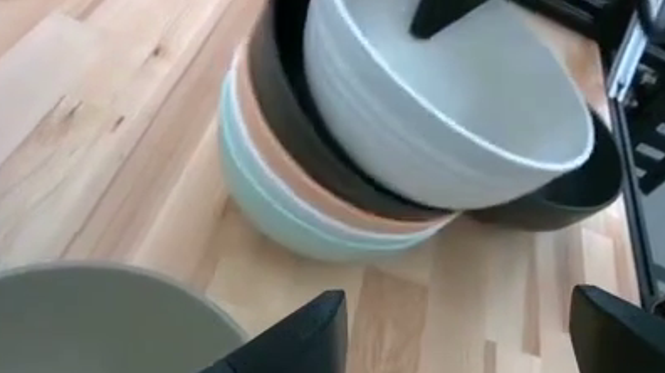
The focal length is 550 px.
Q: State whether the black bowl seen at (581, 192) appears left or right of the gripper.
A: right
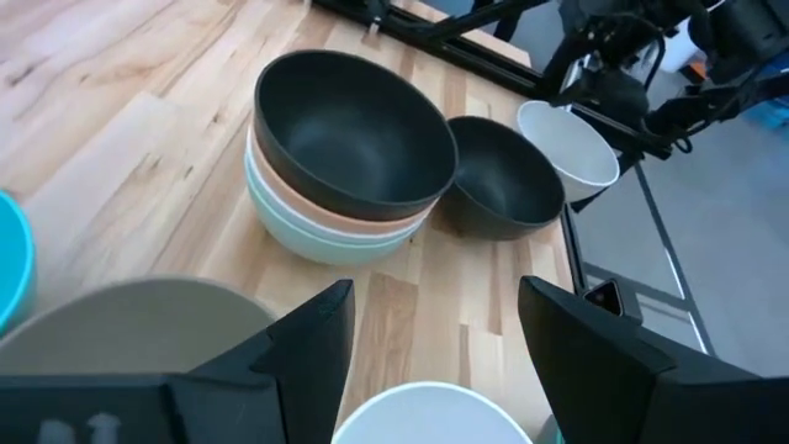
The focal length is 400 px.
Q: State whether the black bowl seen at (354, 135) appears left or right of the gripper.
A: left
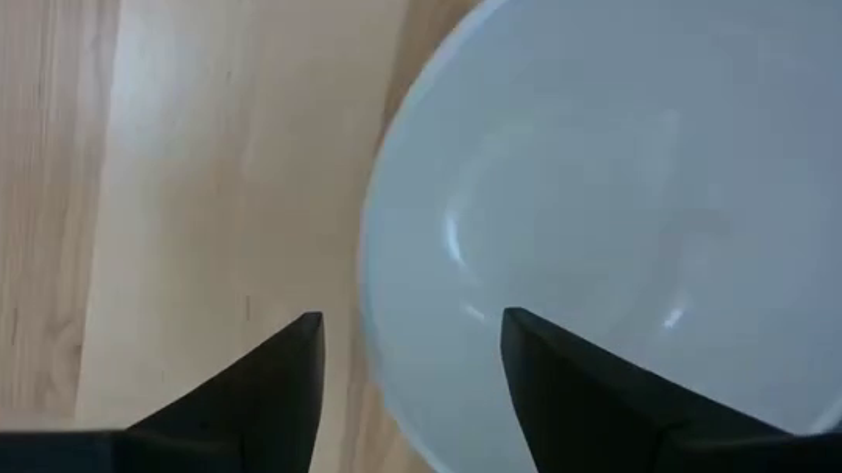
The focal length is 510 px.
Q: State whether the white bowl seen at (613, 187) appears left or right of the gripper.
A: right
